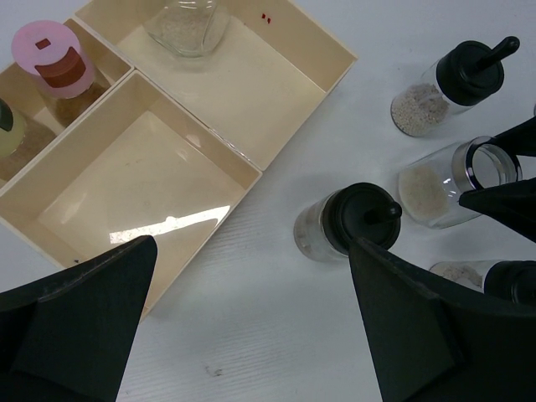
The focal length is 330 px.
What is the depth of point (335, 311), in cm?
35.4
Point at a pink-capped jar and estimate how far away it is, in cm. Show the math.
Location: (47, 50)
Opposite edges: (35, 83), (83, 50)
Apparent size = sqrt((83 - 35)^2 + (83 - 50)^2) = 58 px
Physical size: about 4.3 cm
Depth = focal length * physical size / apparent size = 330 * 4.3 / 58 = 24.5 cm
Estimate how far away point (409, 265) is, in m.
0.105
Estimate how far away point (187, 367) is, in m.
0.315
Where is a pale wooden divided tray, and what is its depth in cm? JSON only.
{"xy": [138, 169], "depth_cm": 34.0}
